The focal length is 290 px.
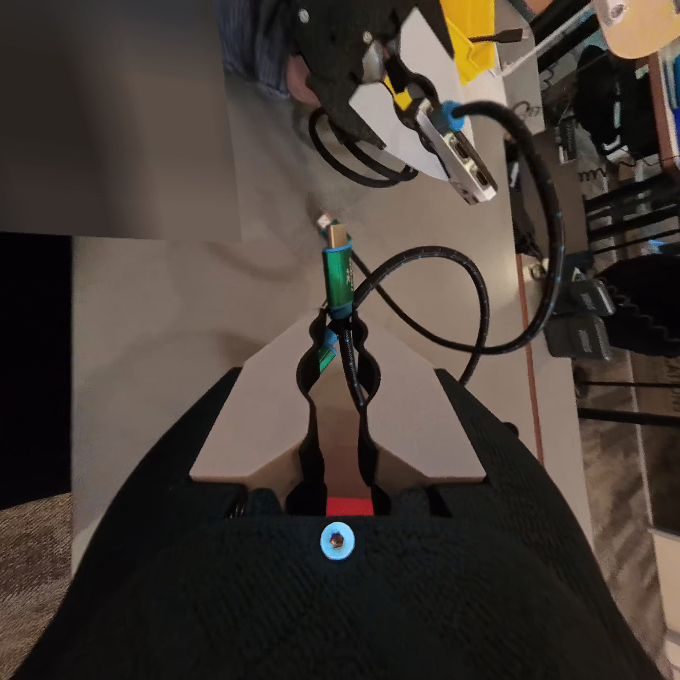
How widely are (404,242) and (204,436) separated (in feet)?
1.132

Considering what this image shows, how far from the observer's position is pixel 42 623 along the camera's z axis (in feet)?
2.138

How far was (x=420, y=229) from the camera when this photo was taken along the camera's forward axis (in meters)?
0.383

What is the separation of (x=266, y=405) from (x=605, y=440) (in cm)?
341.5

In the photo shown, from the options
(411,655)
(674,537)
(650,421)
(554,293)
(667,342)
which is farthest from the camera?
(674,537)

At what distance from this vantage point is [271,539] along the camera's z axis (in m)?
0.051

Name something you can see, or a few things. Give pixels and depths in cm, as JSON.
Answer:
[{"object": "grey tabletop", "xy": [180, 310], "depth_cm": 22.5}]

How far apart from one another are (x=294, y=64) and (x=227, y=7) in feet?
0.187

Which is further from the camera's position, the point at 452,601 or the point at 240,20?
the point at 240,20

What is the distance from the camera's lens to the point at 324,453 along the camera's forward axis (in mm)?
280

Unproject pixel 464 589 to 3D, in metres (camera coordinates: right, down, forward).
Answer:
(0.019, 0.038, 0.045)

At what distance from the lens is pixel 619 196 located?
157.5cm

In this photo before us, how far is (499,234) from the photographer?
48.7 centimetres

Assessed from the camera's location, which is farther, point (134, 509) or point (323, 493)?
point (323, 493)

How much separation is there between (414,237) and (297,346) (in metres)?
0.320

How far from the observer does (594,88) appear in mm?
1852

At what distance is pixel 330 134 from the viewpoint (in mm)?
317

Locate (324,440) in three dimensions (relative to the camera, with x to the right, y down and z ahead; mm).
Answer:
(-15, 97, 281)
